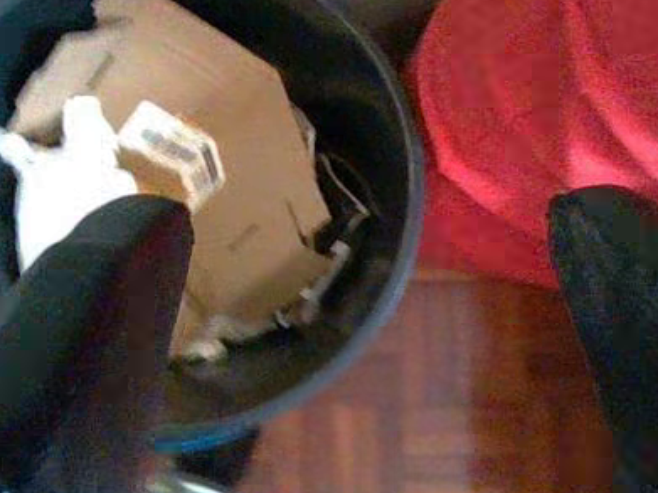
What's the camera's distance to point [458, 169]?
38.3 centimeters.

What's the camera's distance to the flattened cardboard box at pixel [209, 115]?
47.5 centimeters.

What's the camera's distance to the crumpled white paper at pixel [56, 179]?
46.5 centimeters.

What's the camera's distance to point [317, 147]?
45.4 centimeters.

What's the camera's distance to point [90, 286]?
6.9 centimeters.

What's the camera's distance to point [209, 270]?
49.7 centimeters.

